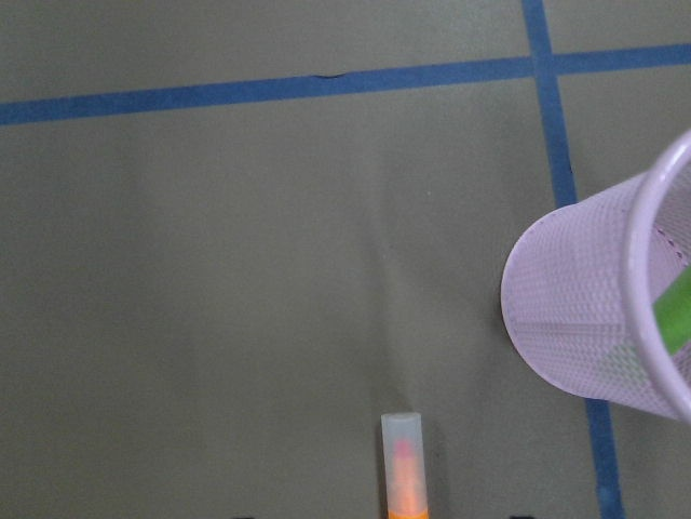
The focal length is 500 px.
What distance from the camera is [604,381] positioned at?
16.1cm

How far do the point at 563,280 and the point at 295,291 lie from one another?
0.345 feet

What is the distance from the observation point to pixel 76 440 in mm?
205

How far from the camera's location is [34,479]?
0.666 ft

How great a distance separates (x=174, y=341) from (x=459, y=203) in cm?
13.5

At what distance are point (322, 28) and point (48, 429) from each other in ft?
0.68

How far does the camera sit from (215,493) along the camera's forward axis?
0.670ft

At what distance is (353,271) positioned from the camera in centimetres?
21.5

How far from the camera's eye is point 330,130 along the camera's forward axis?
22.1 cm

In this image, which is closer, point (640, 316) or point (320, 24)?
point (640, 316)

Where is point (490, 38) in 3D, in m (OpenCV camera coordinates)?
(0.066, -0.101, 0.228)

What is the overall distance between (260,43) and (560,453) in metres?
0.22

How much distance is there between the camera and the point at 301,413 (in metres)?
0.21

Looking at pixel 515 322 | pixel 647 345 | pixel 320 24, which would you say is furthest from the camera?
pixel 320 24

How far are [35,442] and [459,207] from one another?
7.98 inches

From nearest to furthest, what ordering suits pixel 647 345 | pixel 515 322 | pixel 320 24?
pixel 647 345
pixel 515 322
pixel 320 24

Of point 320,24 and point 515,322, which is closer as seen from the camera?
point 515,322

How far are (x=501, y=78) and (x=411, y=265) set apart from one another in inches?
3.72

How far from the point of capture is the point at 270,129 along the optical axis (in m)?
0.22

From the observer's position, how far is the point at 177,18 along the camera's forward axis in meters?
0.23

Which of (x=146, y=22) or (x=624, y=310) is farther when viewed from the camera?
(x=146, y=22)

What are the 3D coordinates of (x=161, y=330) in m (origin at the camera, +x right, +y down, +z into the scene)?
(-0.077, 0.029, 0.210)

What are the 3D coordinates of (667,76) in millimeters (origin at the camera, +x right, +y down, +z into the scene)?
(147, -85, 228)
